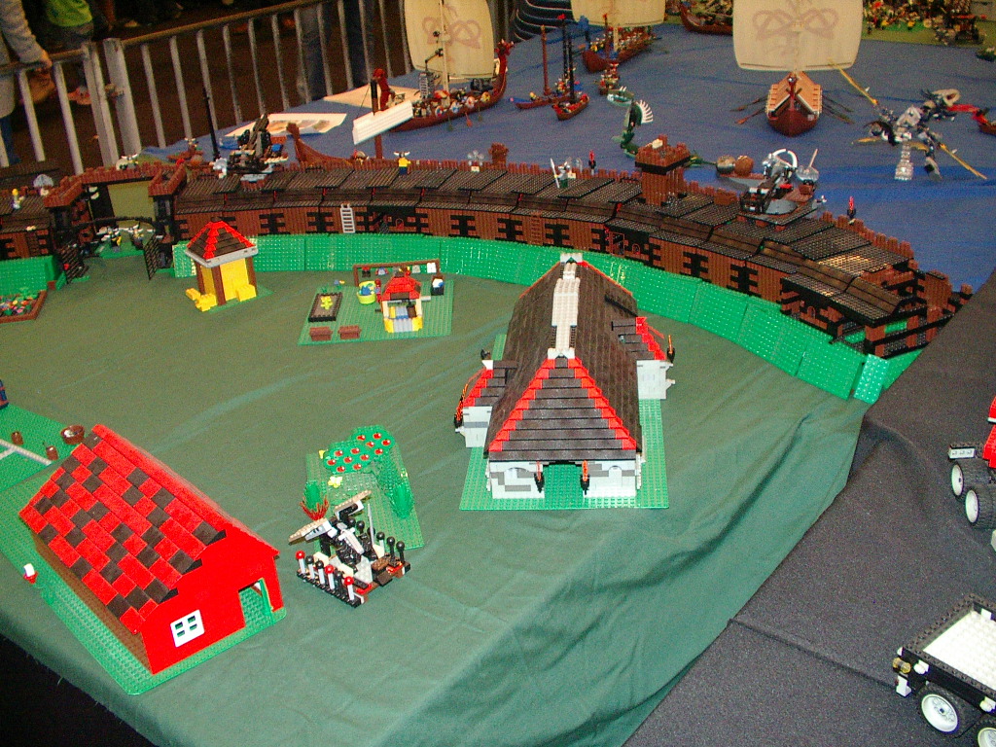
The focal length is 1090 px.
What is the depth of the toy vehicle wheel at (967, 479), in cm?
111.4
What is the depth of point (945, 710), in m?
0.821
